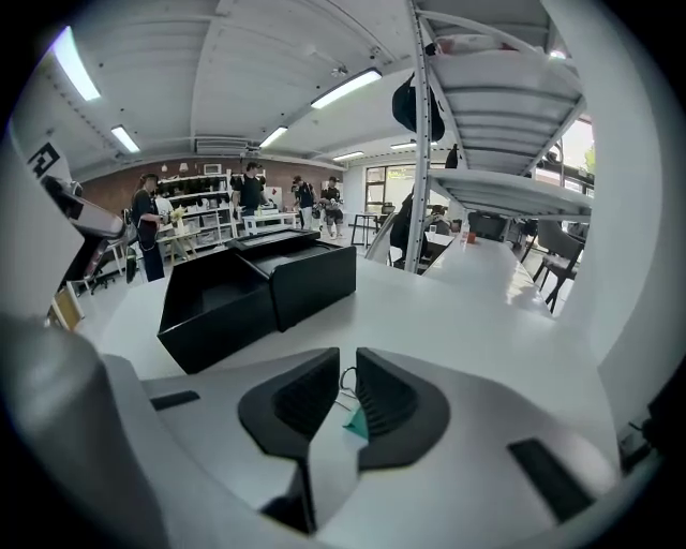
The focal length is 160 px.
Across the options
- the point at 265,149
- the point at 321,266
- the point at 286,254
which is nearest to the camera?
the point at 321,266

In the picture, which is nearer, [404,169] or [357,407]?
[357,407]

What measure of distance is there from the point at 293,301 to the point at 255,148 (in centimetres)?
511.6

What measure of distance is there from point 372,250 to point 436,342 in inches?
17.88

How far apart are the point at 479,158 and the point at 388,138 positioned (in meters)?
3.235

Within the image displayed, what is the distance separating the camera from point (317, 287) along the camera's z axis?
0.207 metres

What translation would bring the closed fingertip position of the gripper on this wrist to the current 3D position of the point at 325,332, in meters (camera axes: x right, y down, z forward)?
(-0.020, 0.022, 0.077)

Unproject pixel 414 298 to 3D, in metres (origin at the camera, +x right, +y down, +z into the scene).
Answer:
(0.110, 0.048, 0.256)

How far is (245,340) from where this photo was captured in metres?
0.151

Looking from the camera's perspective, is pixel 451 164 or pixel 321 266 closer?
pixel 321 266

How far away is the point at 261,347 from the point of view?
154 millimetres

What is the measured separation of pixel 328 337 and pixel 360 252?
3018mm

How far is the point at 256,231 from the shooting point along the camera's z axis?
2266 millimetres

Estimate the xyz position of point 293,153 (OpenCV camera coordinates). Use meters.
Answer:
(-1.740, -3.686, 4.338)

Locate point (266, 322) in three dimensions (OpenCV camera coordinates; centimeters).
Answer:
(-9.2, 5.9, 16.6)

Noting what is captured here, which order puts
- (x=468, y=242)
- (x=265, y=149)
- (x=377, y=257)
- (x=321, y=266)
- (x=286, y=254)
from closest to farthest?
(x=321, y=266)
(x=286, y=254)
(x=377, y=257)
(x=468, y=242)
(x=265, y=149)

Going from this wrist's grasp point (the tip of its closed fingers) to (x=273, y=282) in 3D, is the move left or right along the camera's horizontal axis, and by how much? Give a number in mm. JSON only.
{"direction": "left", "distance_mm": 70}

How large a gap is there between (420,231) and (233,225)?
15.136 ft

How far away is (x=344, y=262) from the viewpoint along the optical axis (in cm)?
23.5

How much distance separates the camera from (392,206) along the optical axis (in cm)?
460.1

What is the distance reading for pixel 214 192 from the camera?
3.043m

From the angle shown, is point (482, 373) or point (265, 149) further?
point (265, 149)

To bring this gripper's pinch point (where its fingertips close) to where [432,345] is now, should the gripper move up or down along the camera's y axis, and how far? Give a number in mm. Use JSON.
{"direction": "down", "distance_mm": 33}

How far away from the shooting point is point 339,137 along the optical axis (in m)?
3.598

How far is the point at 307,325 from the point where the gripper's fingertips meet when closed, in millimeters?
100

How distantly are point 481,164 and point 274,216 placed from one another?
8.787 feet

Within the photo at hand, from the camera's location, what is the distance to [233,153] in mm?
3185
